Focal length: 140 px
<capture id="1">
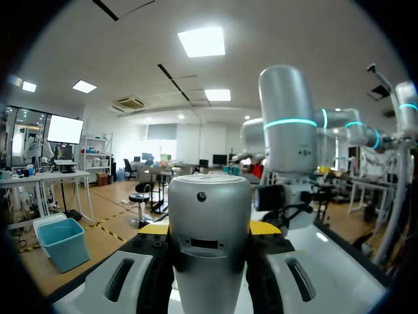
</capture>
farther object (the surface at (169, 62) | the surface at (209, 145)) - The surface at (209, 145).
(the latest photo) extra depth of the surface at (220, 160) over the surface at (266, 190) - 15 ft.
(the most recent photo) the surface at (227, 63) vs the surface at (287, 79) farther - The surface at (227, 63).
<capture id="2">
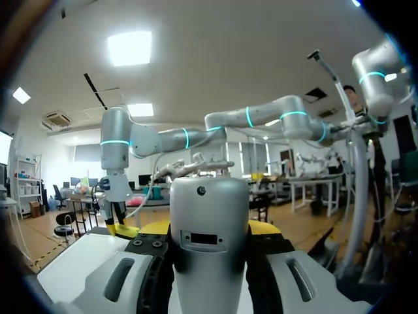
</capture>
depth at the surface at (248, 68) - 6 ft.
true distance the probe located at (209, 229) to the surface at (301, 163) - 12 ft.
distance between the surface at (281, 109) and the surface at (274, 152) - 17 ft.
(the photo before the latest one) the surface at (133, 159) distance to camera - 17 ft.
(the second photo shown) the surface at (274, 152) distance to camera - 17 ft.
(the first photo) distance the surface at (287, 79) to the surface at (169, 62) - 8 ft.
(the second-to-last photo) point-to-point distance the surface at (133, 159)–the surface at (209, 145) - 11 ft.
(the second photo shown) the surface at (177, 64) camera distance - 5 ft.
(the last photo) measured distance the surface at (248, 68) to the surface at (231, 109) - 5 ft.
